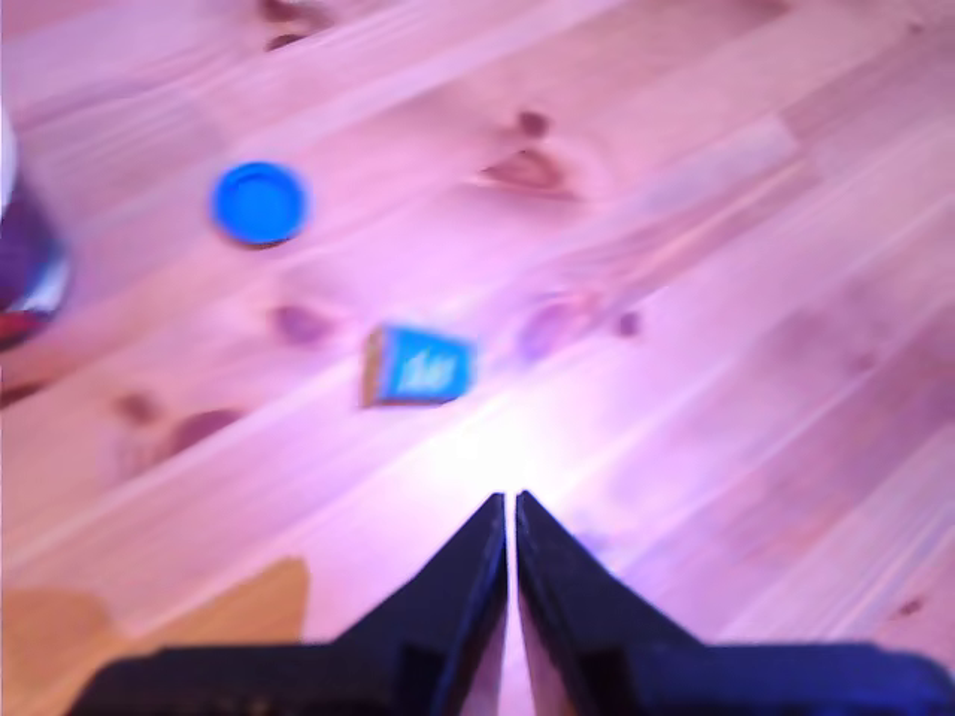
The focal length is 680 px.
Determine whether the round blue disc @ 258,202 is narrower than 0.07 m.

Yes

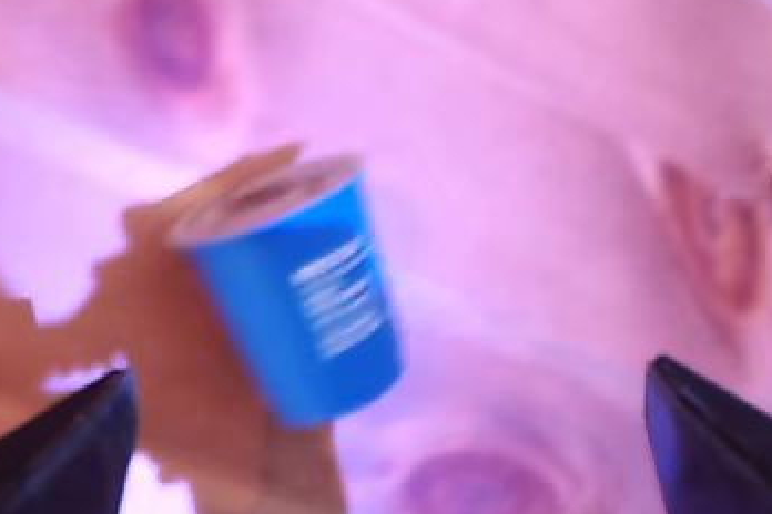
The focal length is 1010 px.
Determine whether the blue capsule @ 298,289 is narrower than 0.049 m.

Yes

